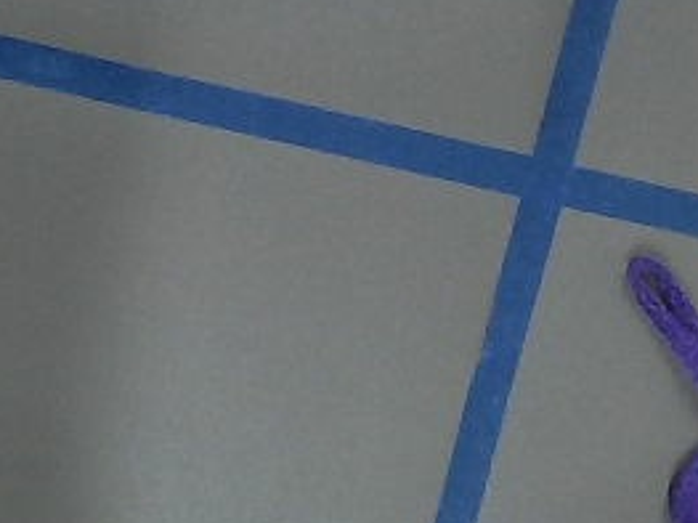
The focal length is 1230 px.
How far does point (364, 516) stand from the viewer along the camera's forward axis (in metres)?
0.305

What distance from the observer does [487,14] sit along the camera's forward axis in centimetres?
29.3

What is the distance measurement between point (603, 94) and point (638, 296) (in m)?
0.048

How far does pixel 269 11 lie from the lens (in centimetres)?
28.7

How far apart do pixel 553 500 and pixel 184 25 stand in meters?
0.146

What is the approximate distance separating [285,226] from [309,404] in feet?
0.144

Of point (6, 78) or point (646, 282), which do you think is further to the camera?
point (646, 282)

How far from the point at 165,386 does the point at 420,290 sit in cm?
6.6

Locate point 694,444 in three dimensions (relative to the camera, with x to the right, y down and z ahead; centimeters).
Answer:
(8.3, 4.4, 31.2)

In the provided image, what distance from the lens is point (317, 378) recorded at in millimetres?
300

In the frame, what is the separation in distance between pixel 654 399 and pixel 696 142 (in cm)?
6.2

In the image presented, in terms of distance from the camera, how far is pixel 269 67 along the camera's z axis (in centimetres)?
28.9

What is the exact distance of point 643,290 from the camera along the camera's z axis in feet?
0.988

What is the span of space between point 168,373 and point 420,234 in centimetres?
6.9

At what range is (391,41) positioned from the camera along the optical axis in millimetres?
291

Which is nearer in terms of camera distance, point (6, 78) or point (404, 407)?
point (6, 78)

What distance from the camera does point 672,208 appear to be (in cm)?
30.3

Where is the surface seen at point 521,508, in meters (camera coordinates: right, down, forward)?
(0.041, 0.060, 0.309)

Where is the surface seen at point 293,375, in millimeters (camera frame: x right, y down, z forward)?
(-14, 28, 299)

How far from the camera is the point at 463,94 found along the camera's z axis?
0.295 metres
